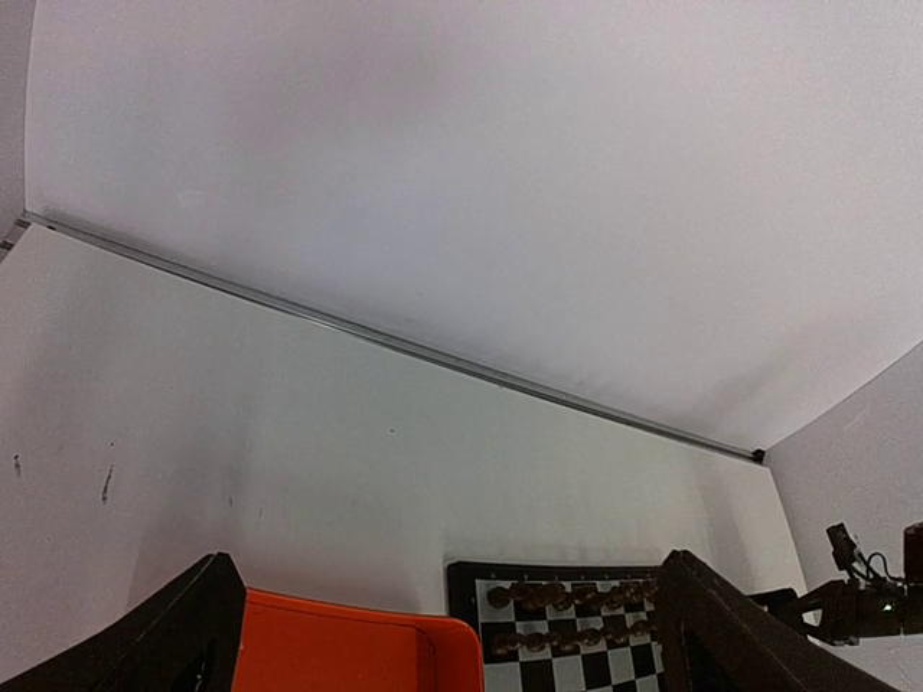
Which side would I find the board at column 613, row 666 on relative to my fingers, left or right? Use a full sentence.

The board at column 613, row 666 lies to the gripper's right.

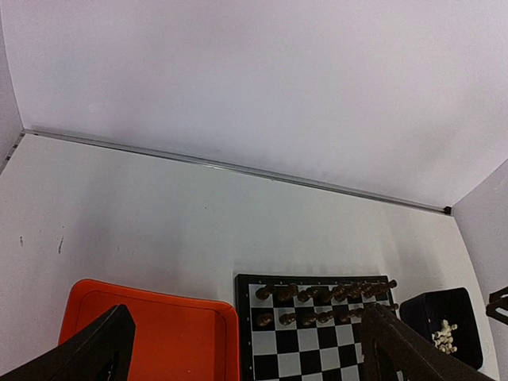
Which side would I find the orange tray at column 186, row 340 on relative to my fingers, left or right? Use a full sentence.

The orange tray at column 186, row 340 lies to the gripper's left.

